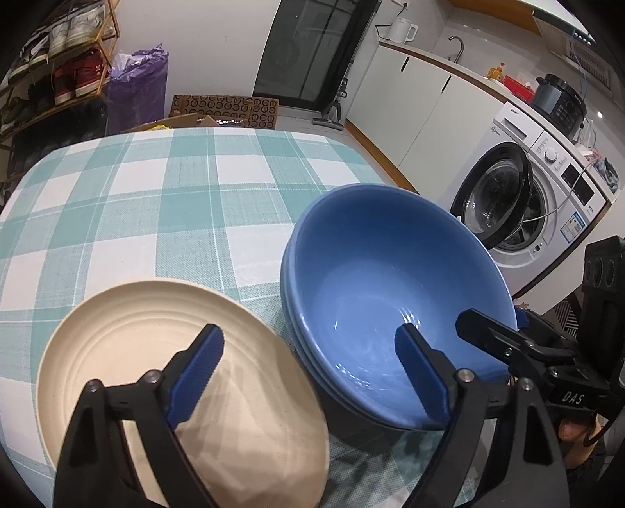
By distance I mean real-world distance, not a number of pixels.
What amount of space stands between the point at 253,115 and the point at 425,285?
1.04 meters

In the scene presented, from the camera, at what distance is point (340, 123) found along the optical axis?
1.76m

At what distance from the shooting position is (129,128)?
1.730 feet

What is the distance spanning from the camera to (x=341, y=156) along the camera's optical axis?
420mm

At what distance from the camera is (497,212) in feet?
2.49

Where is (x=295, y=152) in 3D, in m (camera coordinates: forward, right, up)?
(0.376, -0.026, 0.180)

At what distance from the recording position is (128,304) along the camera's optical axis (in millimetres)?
133

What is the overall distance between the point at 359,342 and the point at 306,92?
191.2cm

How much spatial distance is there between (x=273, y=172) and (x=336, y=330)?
24.1 cm

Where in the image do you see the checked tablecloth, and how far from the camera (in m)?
(156, 195), 0.231 m

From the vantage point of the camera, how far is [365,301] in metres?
0.19

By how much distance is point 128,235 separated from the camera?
0.19 metres

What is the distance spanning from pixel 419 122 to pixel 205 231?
1.43 m

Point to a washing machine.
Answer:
(527, 195)

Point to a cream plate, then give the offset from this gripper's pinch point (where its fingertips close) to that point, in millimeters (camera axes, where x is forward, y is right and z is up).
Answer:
(128, 351), offset (-5, -130, -31)

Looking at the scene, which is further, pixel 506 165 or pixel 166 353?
pixel 506 165

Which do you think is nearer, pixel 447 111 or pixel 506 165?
pixel 506 165

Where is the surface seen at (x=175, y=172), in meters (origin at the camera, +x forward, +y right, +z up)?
(0.263, -0.176, 0.114)

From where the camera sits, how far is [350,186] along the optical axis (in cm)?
15.8

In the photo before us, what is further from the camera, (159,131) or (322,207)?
(159,131)
